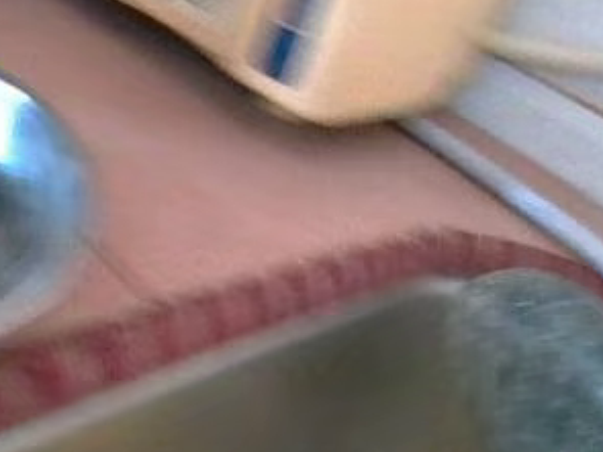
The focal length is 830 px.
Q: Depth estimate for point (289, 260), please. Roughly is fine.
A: 0.27 m
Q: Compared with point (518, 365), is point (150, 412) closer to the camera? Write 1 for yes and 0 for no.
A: 0
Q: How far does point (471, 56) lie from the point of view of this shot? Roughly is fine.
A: 0.41 m
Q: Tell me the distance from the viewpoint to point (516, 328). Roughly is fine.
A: 0.09 m
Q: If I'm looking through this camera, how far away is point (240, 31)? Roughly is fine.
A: 0.32 m
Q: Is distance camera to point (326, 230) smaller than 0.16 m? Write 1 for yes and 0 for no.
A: 0
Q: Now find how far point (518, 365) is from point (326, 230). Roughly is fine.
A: 0.21 m
